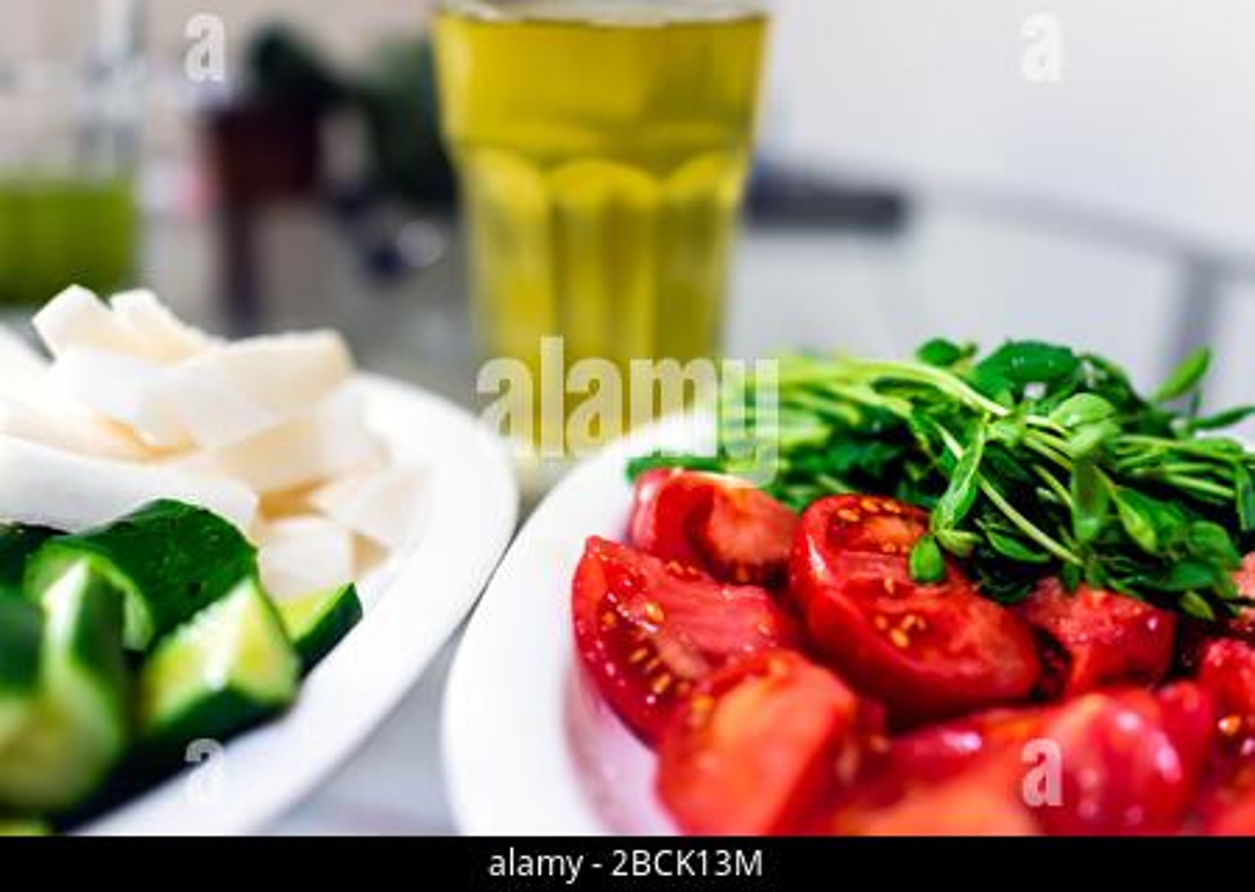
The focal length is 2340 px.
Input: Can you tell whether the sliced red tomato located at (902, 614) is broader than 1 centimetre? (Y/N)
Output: Y
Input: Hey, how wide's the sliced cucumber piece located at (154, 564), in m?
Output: Just about 0.029 metres.
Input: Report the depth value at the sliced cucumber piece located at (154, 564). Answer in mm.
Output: The camera is 506 millimetres from the sliced cucumber piece located at (154, 564).
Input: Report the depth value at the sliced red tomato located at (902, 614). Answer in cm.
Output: 50.5 centimetres from the camera.
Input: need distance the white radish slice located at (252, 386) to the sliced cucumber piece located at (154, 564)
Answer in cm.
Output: My estimate is 11.6 centimetres.
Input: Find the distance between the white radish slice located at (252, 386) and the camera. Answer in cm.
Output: Around 61.4 centimetres.
